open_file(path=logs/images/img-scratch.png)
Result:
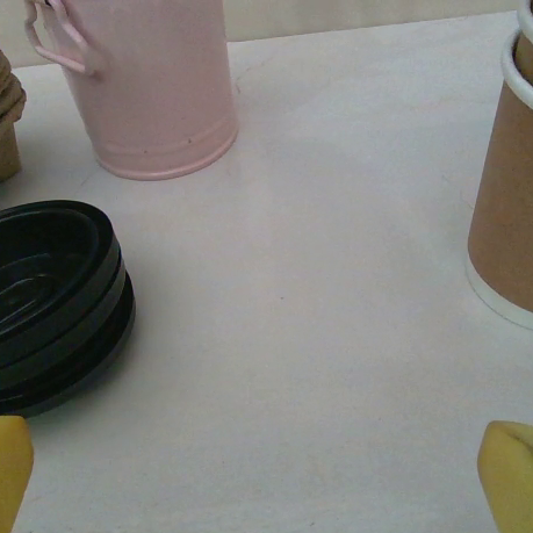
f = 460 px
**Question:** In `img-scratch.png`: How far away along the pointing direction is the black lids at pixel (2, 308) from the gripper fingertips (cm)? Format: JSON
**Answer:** {"estimate_cm": 8.4}

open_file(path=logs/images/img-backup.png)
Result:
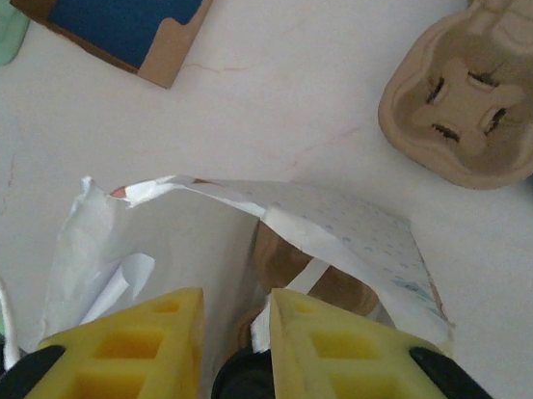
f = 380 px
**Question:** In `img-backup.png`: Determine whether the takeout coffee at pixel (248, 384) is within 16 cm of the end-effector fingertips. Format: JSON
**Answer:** {"estimate": false}

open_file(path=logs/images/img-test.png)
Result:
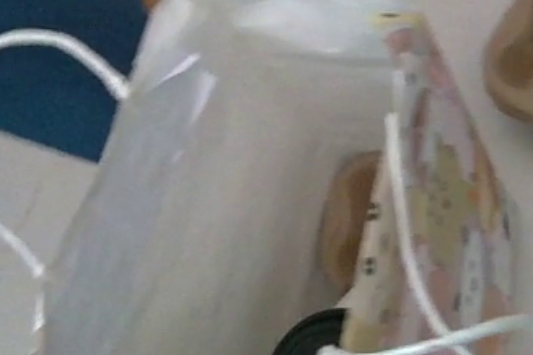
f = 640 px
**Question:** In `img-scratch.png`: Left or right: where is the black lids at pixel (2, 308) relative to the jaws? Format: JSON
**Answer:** {"estimate": "left"}

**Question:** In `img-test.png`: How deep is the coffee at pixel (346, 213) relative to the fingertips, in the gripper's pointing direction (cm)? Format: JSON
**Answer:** {"estimate_cm": 28.6}

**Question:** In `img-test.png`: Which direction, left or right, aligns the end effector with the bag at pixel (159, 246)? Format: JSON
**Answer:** {"estimate": "left"}

